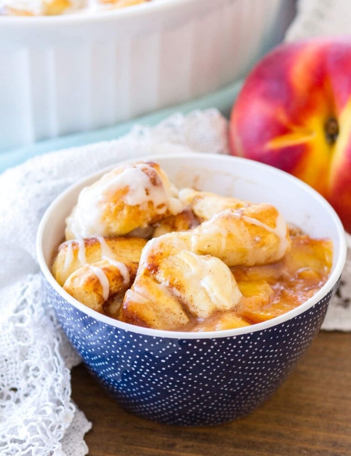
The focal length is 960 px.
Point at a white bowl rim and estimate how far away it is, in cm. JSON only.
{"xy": [195, 334], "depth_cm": 33.3}
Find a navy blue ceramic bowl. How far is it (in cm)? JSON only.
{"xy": [198, 357], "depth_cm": 33.9}
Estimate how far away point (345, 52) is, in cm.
46.8
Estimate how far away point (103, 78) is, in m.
0.471
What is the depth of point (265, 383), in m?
0.363
